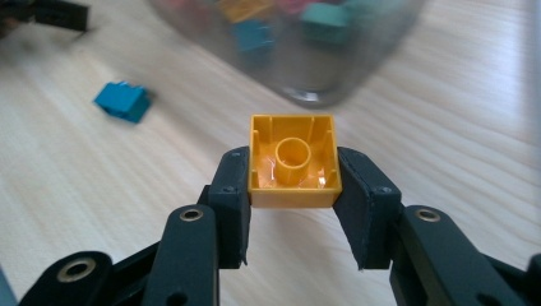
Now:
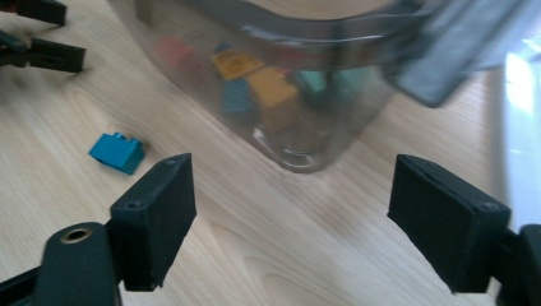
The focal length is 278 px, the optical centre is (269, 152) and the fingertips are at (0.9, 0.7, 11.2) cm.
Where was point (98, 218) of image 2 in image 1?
[103, 165]
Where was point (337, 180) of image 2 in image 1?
[354, 115]
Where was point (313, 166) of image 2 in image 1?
[327, 102]
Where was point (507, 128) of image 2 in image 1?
out of view
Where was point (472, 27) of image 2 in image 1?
out of view
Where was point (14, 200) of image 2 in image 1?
[24, 153]
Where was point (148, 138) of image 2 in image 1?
[154, 89]
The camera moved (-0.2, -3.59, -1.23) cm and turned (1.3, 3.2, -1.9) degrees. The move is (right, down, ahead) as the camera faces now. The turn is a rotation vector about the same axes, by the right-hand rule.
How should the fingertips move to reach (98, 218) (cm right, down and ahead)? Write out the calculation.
Same point in image 1: (103, 165)
Lens distortion: small
Without the rotation = (103, 165) rotated by (-1.3, -3.2, 1.9) degrees = (81, 166)
Parallax in y = 166 − 218 = -52 px
Pixels from centre = 166 − 152 = 14 px
Depth = (focal length × move down − pixels from centre × move ahead) / parallax = (278 × (-3.59) − 14 × (-1.23)) / (-52) = (-998.02 − (-17.22)) / (-52) = -980.8 / (-52) = 18.9 cm
Right of the camera = (x − centre x) × depth / focal length = (98 − 269) × 18.9 / 278 = -11.6 cm
Down from the camera = (y − centre y) × depth / focal length = (218 − 152) × 18.9 / 278 = 4.5 cm
Offset = (right, down, depth) − fingertips = (-11.6, 4.5, 18.9) − (0.9, 0.7, 11.2) = (-12.5, 3.8, 7.7) cm
Is that point where the fingertips would close? no
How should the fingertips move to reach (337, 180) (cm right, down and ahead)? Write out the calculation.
Same point in image 1: (354, 115)
Lens distortion: small
Without the rotation = (354, 115) rotated by (-1.3, -3.2, 1.9) degrees = (338, 124)
Parallax in y = 124 − 180 = -56 px
Pixels from centre = 124 − 152 = -28 px
Depth = (focal length × move down − pixels from centre × move ahead) / parallax = (278 × (-3.59) − (-28) × (-1.23)) / (-56) = (-998.02 − 34.44) / (-56) = -1032.46 / (-56) = 18.4 cm
Right of the camera = (x − centre x) × depth / focal length = (337 − 269) × 18.4 / 278 = 4.5 cm
Down from the camera = (y − centre y) × depth / focal length = (180 − 152) × 18.4 / 278 = 1.9 cm
Offset = (right, down, depth) − fingertips = (4.5, 1.9, 18.4) − (0.9, 0.7, 11.2) = (3.6, 1.2, 7.2) cm
Is that point where the fingertips would close? no
